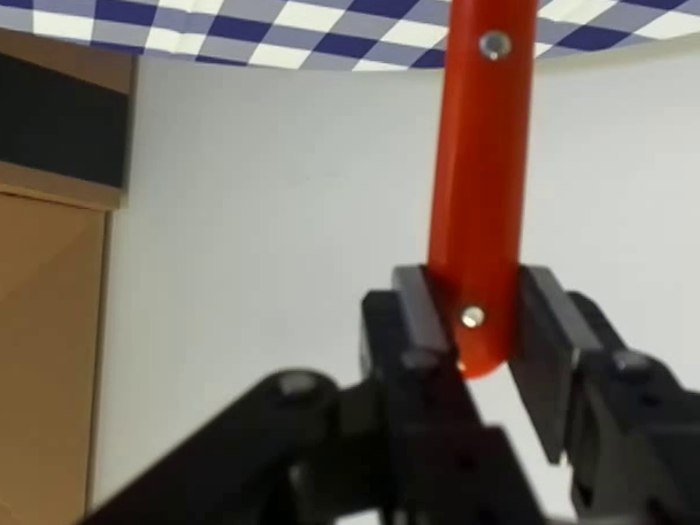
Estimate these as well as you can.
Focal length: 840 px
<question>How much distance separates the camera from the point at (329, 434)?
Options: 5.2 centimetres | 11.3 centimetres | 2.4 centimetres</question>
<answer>11.3 centimetres</answer>
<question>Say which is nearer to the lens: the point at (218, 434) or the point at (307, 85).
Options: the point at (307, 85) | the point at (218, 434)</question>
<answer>the point at (218, 434)</answer>
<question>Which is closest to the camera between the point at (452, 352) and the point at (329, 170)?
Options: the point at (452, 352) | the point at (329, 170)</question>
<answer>the point at (452, 352)</answer>
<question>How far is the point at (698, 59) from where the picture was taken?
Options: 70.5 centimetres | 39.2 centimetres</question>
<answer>70.5 centimetres</answer>
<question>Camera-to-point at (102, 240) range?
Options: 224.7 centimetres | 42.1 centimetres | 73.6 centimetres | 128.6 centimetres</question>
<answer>128.6 centimetres</answer>
